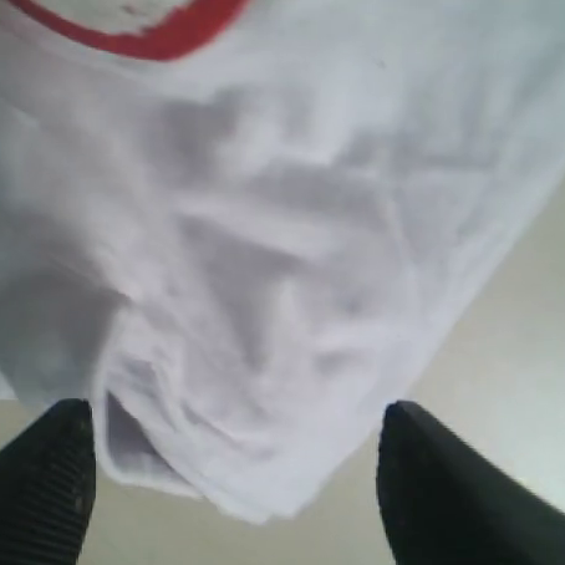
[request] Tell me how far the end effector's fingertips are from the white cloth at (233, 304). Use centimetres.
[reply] 8.1 centimeters
